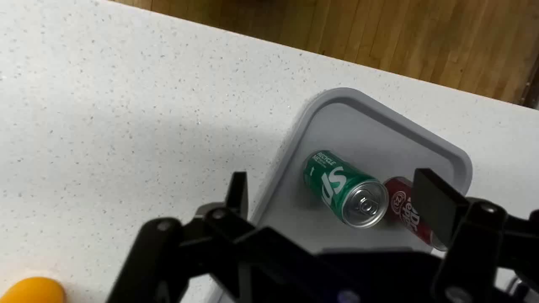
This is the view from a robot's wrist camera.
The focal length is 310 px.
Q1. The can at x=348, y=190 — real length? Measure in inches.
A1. 4.4 inches

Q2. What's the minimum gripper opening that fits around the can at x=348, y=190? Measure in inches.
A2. 2.0 inches

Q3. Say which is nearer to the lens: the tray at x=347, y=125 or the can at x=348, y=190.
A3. the can

